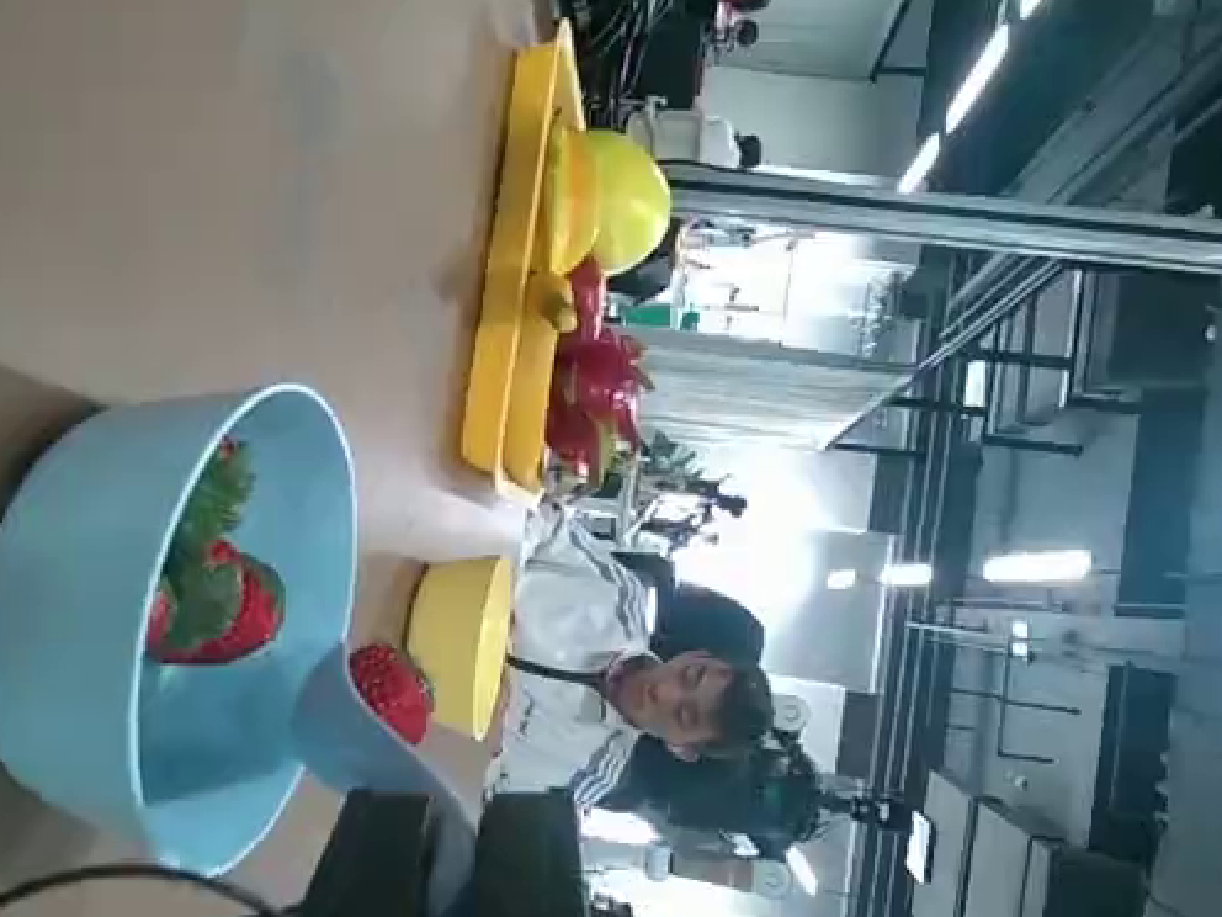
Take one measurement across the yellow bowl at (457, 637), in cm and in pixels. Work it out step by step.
Real size ≈ 9.9 cm
Edges: (444, 723), (469, 560)
Size in the image = √((469 - 444)² + (723 - 560)²) = 165 px
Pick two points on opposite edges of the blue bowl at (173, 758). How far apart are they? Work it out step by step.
Real size ≈ 9.3 cm
Edges: (90, 821), (235, 394)
Size in the image = √((235 - 90)² + (821 - 394)²) = 451 px
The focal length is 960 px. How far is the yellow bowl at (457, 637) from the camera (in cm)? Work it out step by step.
Distance from the camera = focal length × real size / size in the image = 960 × 9.9 / 165 = 57.6 cm
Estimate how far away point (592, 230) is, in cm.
66.7
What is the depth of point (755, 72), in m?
5.964
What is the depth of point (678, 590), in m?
1.864
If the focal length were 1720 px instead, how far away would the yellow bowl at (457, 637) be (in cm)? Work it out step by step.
Distance from the camera = focal length × real size / size in the image = 1720 × 9.9 / 165 = 103.2 cm
